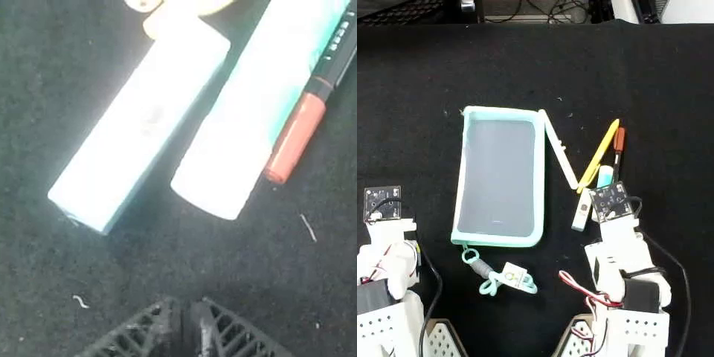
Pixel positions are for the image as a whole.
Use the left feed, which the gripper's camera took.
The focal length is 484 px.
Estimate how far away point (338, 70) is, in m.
0.146
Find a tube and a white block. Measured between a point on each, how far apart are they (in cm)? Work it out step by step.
Tube: at (247, 106), depth ~ 13.1 cm
White block: at (139, 123), depth ~ 12.5 cm
Difference in the image plane ~ 2.9 cm
Depth difference = 13.1 - 12.5 = 0.6 cm
Distance = sqrt(difference in the image plane**2 + depth difference**2) = sqrt(2.9**2 + 0.6**2) = 3.0 cm
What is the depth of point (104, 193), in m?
0.123
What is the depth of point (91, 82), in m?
0.139
